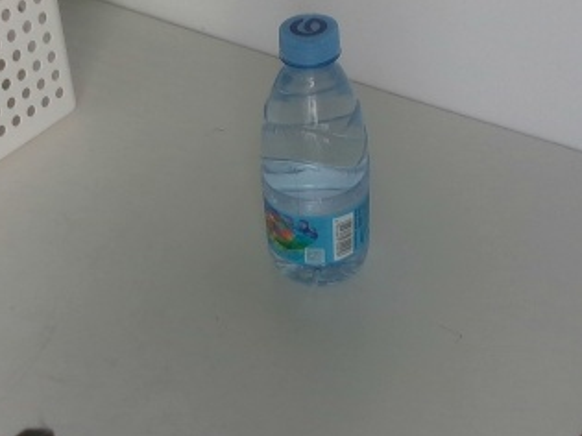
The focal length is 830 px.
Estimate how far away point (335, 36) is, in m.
0.43
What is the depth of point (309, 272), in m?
0.51
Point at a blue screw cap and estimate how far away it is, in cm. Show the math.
Location: (307, 32)
Opposite edges: (279, 40), (339, 40)
Size in the image = 339 - 279 = 60 px
Actual size ≈ 3.0 cm
Depth = focal length * actual size / size in the image = 830 * 3.0 / 60 = 41.5 cm
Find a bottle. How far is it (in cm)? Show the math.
Location: (313, 132)
Opposite edges: (315, 15), (315, 283)
Size in the image = 283 - 15 = 268 px
Actual size ≈ 16.0 cm
Depth = focal length * actual size / size in the image = 830 * 16.0 / 268 = 49.6 cm
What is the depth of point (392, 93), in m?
0.69
